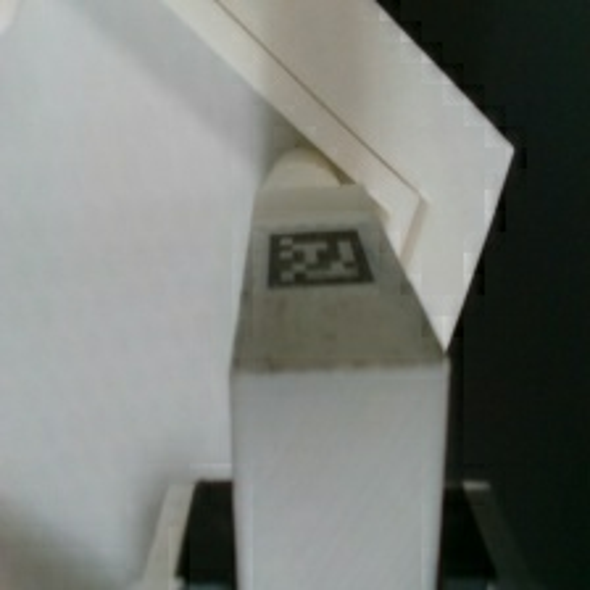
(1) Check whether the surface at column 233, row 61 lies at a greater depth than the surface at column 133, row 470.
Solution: No.
